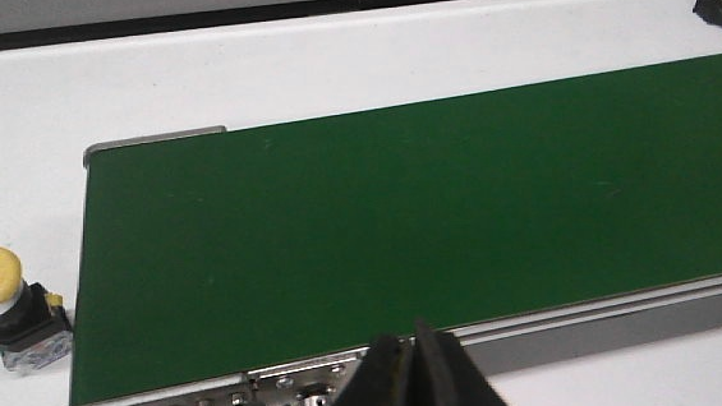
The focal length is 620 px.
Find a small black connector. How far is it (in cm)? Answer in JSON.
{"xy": [713, 9], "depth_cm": 52.6}
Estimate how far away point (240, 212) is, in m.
0.335
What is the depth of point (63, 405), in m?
0.348
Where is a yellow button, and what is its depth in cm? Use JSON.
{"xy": [9, 264], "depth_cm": 31.2}
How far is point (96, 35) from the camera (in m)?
0.518
